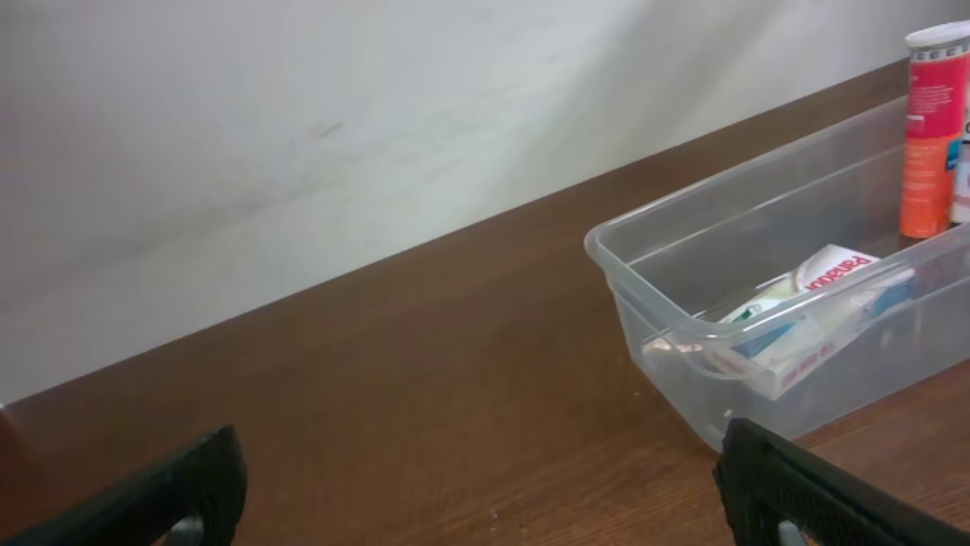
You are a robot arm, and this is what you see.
Q: From the wrist camera, does the white cap at pixel (x=948, y=32) show up left or right of the gripper?
a) right
b) left
A: a
Q: Along the approach direction, how far must the gripper still advance to reach the white cap at pixel (x=948, y=32)?
a) 26.2 cm
b) 6.2 cm
c) 10.0 cm
d) 16.2 cm
A: a
Q: Robot, how far forward along the gripper's pointing direction is the container at pixel (x=688, y=252) from your fingertips?
a) 23.6 cm
b) 7.3 cm
c) 10.8 cm
d) 16.0 cm
A: a
Q: does the tool need to go right to center on the container at pixel (x=688, y=252)
a) Yes
b) No
A: a
